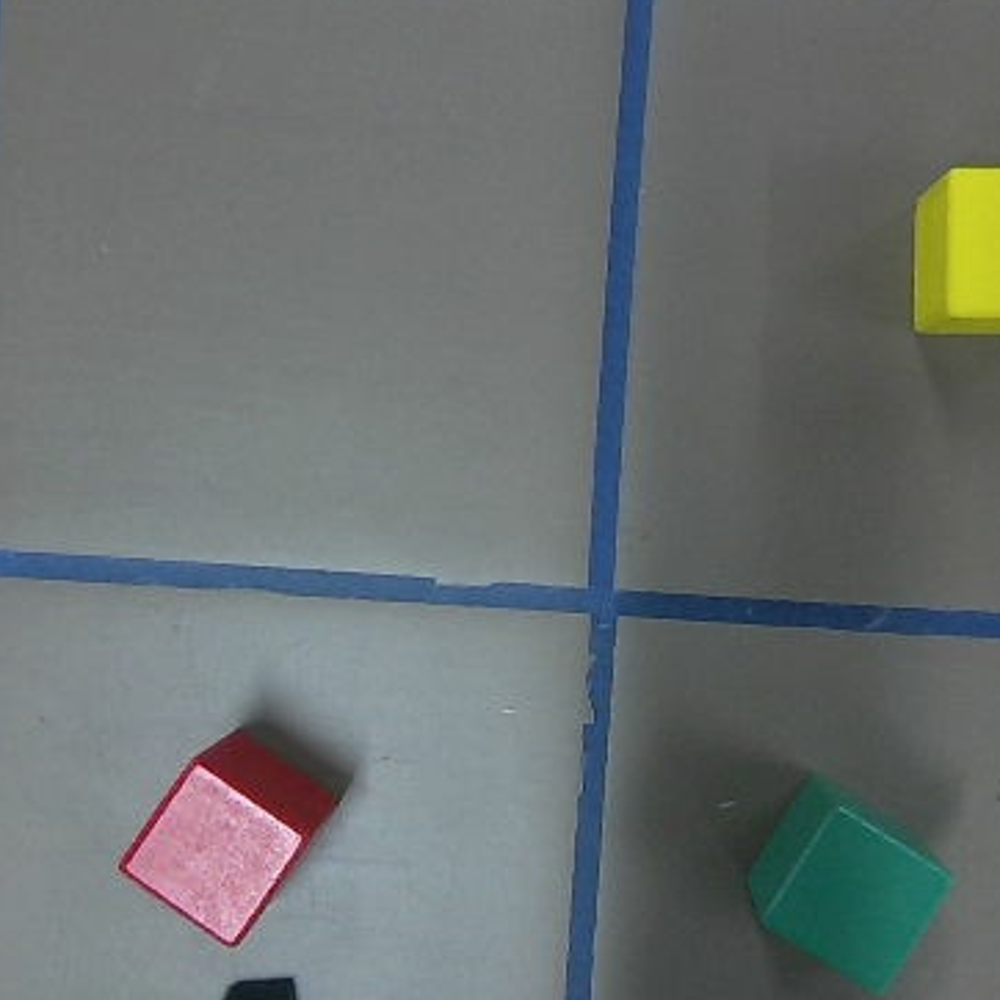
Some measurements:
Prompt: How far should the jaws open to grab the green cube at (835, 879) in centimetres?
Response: 6.2cm

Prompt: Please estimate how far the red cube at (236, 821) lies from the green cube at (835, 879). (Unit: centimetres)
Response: 20.4cm

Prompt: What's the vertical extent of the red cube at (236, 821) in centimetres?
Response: 5.2cm

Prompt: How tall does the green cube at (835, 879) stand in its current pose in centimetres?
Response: 5.1cm

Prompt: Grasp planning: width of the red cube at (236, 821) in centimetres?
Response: 4.9cm

